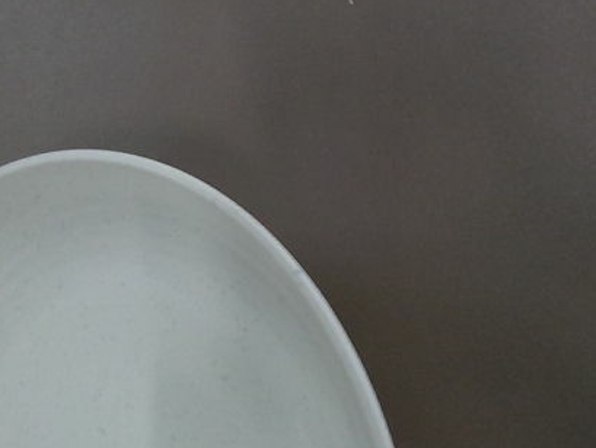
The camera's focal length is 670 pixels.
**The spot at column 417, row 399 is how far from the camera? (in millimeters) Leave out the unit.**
191

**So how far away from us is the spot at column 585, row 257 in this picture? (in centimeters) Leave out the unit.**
17.6

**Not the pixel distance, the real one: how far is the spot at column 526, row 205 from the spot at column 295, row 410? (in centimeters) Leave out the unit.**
8.7

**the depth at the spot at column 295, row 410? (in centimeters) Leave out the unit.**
19.3

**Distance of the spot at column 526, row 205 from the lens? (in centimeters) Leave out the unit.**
18.4

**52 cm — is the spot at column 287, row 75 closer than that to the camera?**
yes

